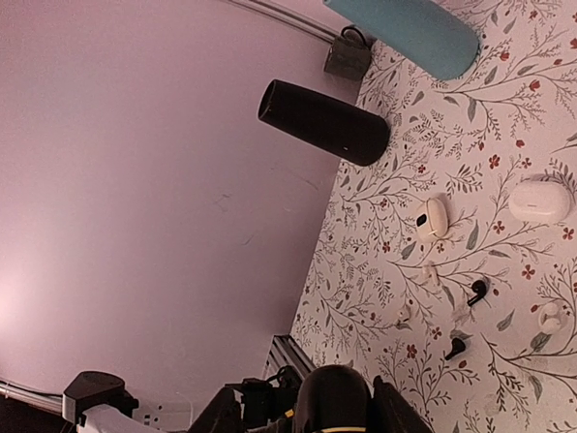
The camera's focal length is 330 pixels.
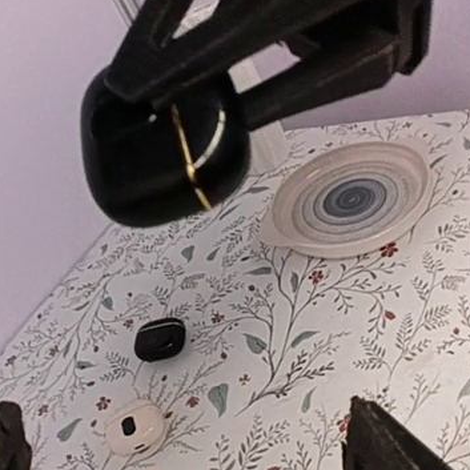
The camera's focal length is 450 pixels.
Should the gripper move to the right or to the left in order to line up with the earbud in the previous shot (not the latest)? right
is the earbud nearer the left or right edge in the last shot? left
